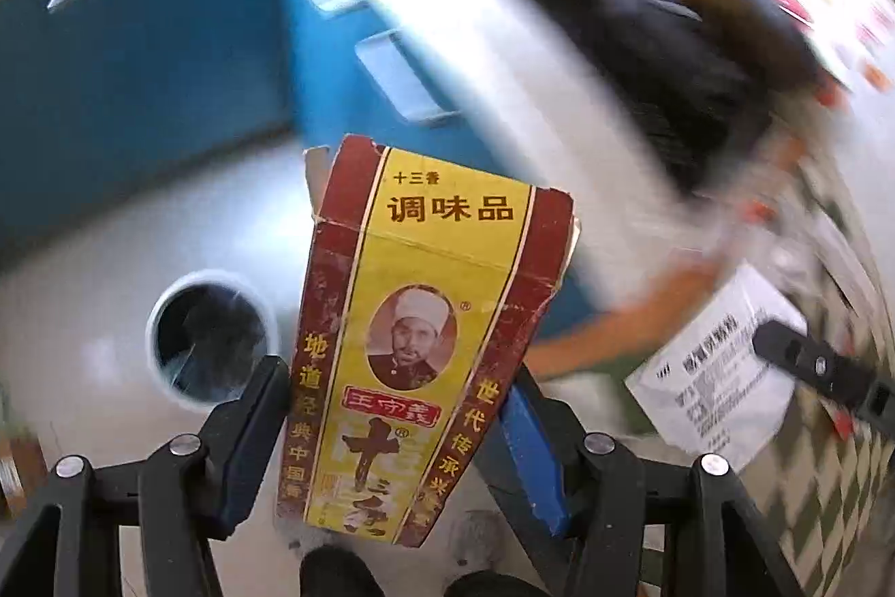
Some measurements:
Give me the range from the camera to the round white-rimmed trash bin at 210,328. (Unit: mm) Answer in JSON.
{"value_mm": 801}

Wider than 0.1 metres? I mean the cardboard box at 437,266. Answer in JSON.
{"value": false}

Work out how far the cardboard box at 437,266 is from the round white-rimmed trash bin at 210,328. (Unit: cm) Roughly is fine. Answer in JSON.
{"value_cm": 82}

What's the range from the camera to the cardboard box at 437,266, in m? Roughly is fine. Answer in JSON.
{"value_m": 0.09}

